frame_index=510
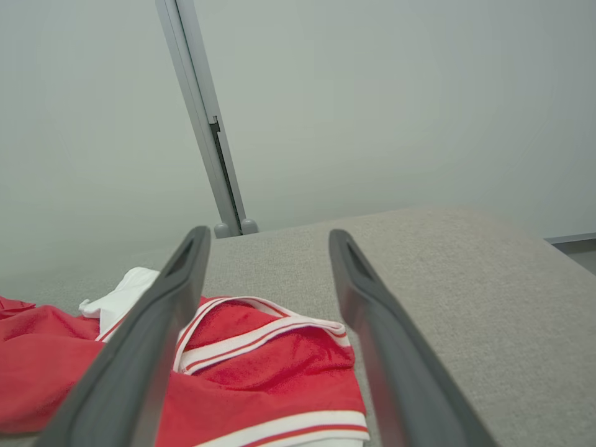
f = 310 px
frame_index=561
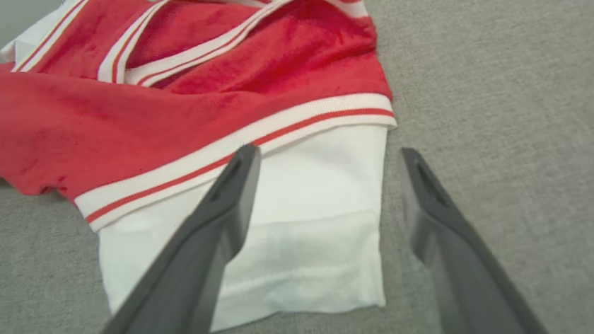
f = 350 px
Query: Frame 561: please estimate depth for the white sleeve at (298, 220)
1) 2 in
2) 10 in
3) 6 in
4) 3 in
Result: 3) 6 in
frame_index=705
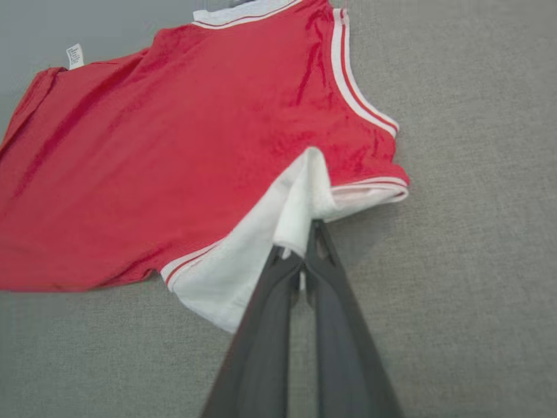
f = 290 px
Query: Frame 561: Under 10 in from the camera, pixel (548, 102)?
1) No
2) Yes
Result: 2) Yes
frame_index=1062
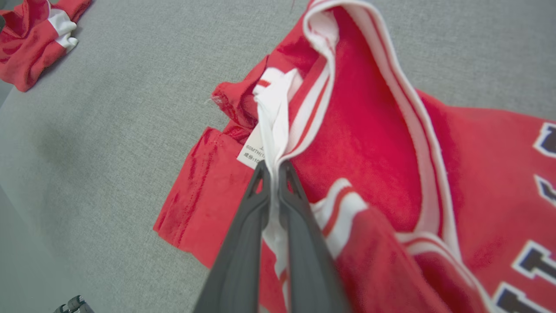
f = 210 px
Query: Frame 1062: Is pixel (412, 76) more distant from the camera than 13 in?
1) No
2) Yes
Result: 1) No
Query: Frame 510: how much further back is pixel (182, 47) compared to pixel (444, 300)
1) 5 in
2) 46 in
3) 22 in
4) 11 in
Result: 4) 11 in
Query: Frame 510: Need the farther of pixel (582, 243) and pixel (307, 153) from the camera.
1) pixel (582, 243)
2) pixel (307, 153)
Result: 1) pixel (582, 243)
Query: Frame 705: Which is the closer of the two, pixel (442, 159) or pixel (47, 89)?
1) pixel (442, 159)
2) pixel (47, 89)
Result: 1) pixel (442, 159)
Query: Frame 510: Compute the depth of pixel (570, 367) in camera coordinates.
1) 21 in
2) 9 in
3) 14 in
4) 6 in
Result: 2) 9 in
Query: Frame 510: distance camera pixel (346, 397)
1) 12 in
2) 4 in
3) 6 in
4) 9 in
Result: 4) 9 in
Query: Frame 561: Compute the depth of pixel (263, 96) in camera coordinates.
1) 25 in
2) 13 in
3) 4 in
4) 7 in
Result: 4) 7 in
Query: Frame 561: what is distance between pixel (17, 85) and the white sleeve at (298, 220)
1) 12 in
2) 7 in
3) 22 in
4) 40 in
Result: 2) 7 in
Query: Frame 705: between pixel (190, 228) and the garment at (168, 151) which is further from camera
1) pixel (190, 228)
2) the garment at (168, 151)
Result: 2) the garment at (168, 151)
